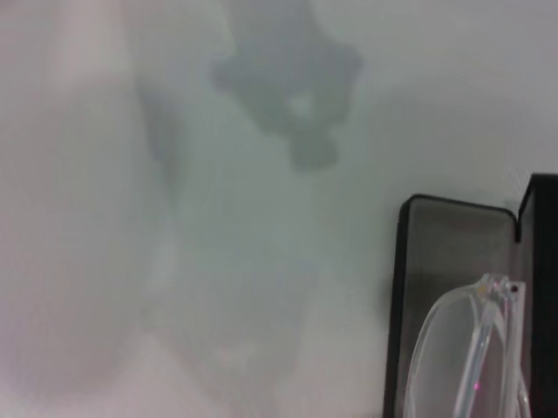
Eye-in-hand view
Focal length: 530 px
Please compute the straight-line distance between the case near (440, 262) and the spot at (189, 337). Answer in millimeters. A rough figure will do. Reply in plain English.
Roughly 142 millimetres in a straight line.
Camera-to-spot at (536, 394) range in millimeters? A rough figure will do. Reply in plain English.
The spot at (536, 394) sits about 212 millimetres away.
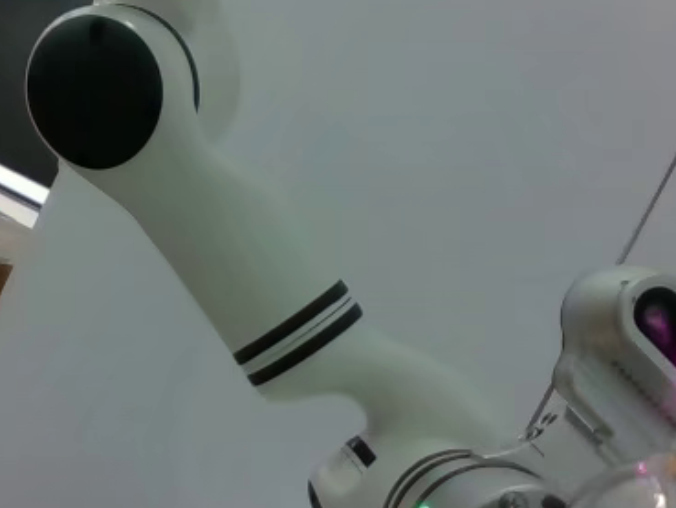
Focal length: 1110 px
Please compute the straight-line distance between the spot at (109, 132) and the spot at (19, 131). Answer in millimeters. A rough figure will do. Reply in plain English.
Roughly 3486 millimetres in a straight line.
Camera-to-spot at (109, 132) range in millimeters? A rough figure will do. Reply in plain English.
The spot at (109, 132) sits about 392 millimetres away.
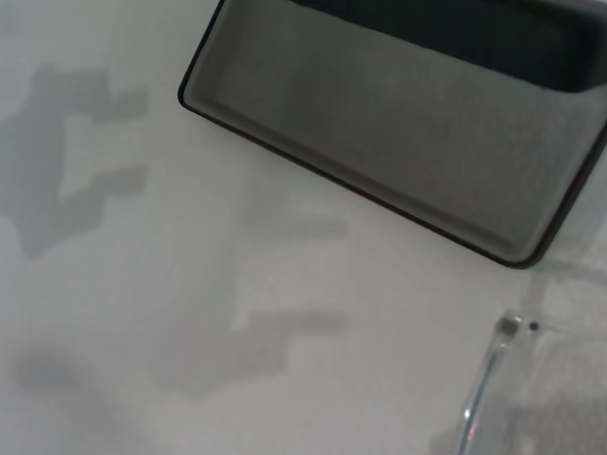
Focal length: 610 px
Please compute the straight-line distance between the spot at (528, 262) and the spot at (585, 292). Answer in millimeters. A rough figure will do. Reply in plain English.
Roughly 18 millimetres in a straight line.
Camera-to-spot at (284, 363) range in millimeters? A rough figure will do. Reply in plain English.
The spot at (284, 363) sits about 224 millimetres away.
